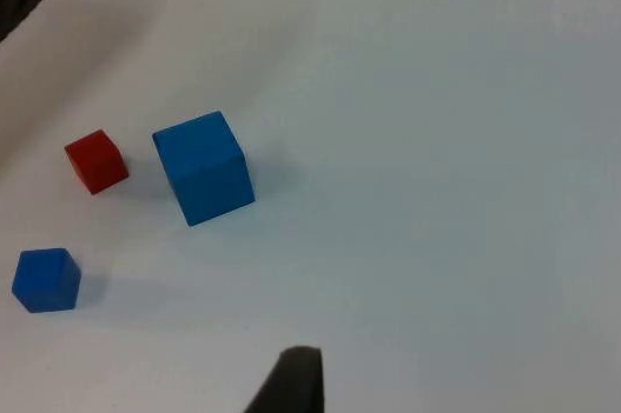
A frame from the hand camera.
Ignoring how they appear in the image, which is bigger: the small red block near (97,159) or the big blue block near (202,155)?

The big blue block

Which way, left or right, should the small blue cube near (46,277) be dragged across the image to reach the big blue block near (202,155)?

Right

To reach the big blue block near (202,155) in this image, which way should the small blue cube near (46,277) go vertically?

Up

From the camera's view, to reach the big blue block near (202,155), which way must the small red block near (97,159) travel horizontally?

Right

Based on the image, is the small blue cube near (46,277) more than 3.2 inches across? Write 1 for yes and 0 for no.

0

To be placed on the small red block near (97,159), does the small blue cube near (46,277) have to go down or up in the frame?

Up

